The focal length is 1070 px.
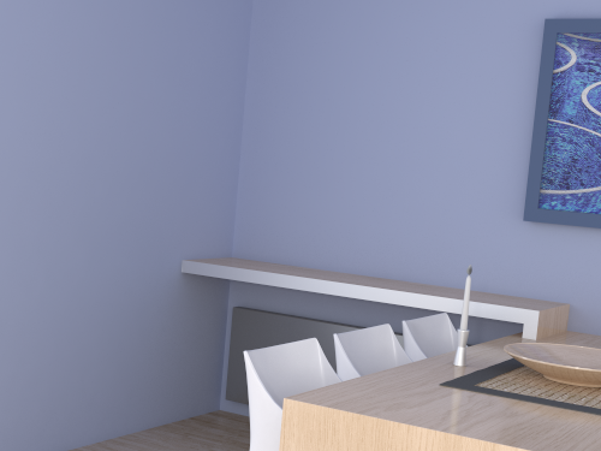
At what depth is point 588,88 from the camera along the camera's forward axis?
475cm

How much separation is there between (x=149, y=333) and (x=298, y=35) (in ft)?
5.61

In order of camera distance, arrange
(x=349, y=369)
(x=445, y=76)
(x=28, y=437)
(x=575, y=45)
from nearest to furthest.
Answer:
(x=349, y=369)
(x=28, y=437)
(x=575, y=45)
(x=445, y=76)

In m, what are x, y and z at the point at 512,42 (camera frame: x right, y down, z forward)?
(0.97, -0.84, 4.99)

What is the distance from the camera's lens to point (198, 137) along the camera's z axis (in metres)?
5.36

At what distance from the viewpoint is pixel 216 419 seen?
5.57 metres

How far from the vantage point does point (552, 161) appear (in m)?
4.82

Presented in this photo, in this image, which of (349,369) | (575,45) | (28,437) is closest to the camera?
(349,369)

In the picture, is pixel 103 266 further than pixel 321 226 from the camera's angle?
No

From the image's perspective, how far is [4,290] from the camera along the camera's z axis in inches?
168

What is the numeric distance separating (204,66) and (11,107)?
4.45 ft

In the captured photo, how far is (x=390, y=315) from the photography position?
5.29 m

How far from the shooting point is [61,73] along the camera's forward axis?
445cm

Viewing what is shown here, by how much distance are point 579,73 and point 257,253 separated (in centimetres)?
189

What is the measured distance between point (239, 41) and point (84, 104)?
1.25 meters

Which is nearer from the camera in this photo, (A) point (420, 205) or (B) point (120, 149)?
(B) point (120, 149)

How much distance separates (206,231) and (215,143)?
0.45 m

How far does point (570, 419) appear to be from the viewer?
2.95 metres

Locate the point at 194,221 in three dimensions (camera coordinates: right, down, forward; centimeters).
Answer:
(-54, -2, 540)

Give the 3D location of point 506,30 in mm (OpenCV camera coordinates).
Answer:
(946, -894, 5002)

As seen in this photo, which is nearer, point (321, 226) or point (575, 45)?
point (575, 45)

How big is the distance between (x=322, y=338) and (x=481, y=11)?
5.76ft

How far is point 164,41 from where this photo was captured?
504cm
